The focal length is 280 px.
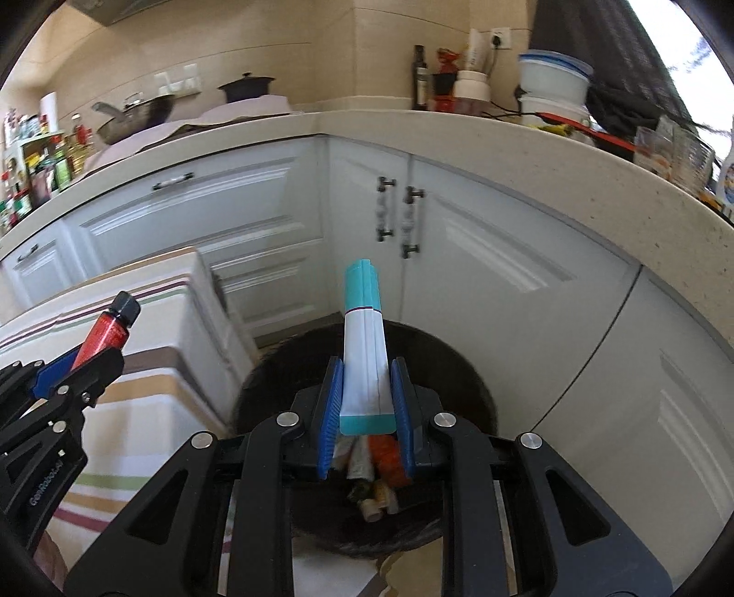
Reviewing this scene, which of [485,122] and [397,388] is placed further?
[485,122]

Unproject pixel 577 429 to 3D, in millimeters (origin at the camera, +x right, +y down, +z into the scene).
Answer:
(231, 147, 224)

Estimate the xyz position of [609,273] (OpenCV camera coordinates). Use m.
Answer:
(0.202, -0.020, 0.173)

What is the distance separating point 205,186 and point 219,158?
0.269 feet

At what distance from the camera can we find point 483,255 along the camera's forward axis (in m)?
0.32

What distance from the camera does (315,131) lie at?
64.0cm

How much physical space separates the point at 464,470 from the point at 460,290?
0.34 metres

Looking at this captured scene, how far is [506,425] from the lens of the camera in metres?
0.34

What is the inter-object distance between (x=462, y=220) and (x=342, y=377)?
0.29 metres

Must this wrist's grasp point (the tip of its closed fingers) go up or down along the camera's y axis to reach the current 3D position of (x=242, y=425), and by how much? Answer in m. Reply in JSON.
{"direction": "down", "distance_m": 0.098}

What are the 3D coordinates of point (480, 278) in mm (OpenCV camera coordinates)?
(140, -22, 335)

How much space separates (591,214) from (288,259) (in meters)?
0.81

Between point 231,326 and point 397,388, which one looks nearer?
point 397,388

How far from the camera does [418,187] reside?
0.40 metres

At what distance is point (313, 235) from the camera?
2.728 feet

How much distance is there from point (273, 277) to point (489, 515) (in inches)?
34.71

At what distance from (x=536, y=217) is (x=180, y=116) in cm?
129.5

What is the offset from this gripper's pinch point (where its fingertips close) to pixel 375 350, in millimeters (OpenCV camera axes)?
(2, -13, -5)

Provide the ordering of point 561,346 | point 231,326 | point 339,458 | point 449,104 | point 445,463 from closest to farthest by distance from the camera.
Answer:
point 445,463 → point 561,346 → point 339,458 → point 231,326 → point 449,104

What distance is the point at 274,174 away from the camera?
674mm

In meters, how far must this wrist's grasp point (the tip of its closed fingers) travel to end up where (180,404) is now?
0.18

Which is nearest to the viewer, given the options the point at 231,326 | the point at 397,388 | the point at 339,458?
the point at 397,388

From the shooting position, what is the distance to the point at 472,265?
1.125ft

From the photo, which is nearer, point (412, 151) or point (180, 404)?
point (180, 404)

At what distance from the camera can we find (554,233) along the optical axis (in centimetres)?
21.7

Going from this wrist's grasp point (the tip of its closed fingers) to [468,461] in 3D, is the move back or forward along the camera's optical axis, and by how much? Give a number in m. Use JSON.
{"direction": "back", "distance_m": 0.071}

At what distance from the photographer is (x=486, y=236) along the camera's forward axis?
0.31 metres
